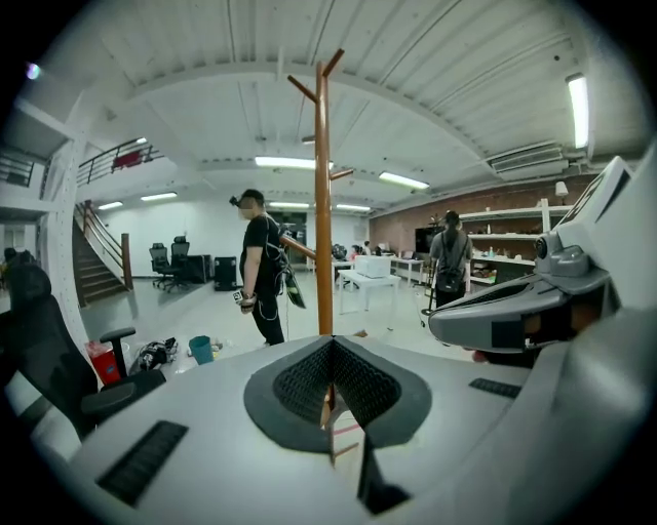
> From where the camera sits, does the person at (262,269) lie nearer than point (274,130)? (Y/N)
Y
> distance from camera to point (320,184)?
0.29 m
